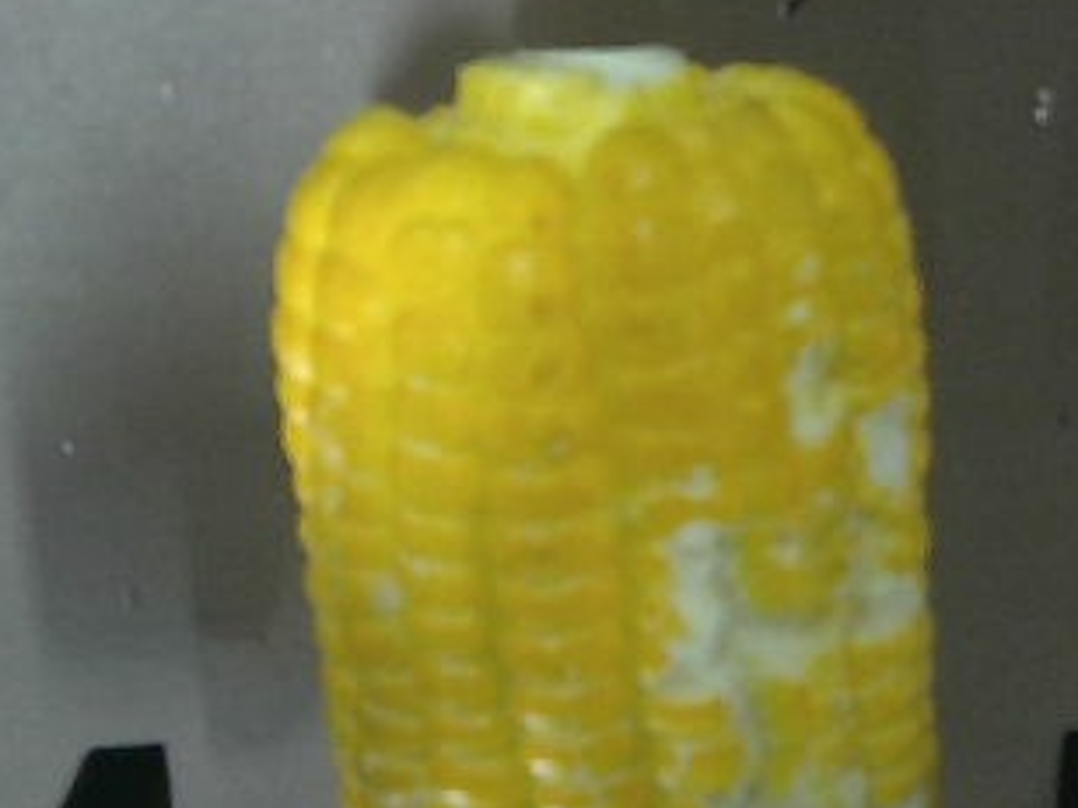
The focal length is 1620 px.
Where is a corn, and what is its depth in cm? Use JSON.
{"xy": [603, 383], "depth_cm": 11.3}
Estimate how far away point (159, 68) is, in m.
0.152
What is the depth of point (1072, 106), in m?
0.153
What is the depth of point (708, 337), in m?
0.113
